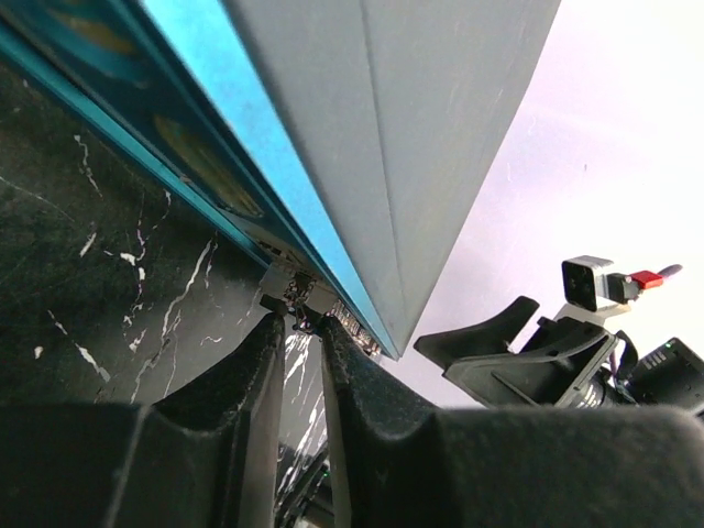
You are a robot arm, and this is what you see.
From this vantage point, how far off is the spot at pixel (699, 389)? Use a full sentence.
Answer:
The depth of the spot at pixel (699, 389) is 40.4 cm.
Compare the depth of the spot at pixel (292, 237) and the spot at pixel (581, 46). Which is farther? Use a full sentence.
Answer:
When the spot at pixel (292, 237) and the spot at pixel (581, 46) are compared by camera distance, the farther is the spot at pixel (581, 46).
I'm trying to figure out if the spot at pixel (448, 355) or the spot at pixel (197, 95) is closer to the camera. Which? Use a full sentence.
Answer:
Of the spot at pixel (448, 355) and the spot at pixel (197, 95), the one in front from the camera's view is the spot at pixel (197, 95).
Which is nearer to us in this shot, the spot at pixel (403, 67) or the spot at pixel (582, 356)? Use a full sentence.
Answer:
Comparing how far the spot at pixel (403, 67) and the spot at pixel (582, 356) are from the camera, the nearer is the spot at pixel (403, 67).
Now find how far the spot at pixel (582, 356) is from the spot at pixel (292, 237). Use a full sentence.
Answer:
The spot at pixel (292, 237) and the spot at pixel (582, 356) are 37.1 cm apart.
